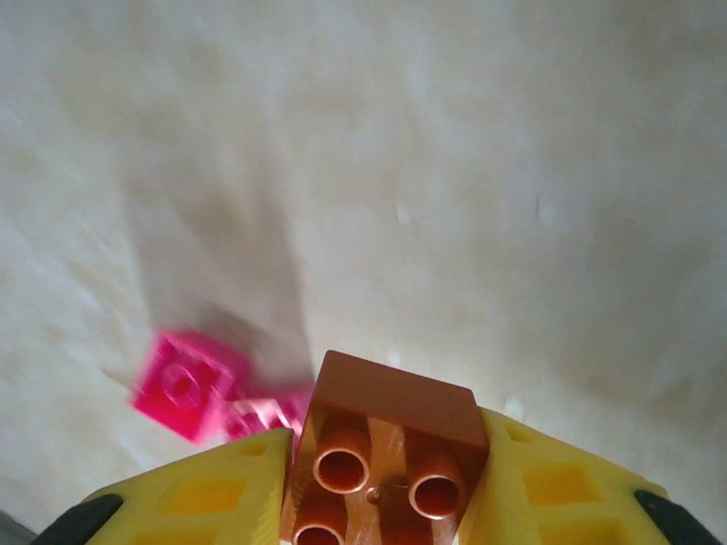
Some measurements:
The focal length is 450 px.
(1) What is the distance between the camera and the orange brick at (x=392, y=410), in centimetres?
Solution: 7.6 cm
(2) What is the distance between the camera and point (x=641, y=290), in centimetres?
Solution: 15.6 cm
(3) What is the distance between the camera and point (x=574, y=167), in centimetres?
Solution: 16.0 cm
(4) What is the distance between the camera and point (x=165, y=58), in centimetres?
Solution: 18.8 cm
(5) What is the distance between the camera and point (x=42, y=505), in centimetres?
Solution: 20.2 cm
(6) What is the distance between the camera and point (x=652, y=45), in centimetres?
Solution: 15.4 cm
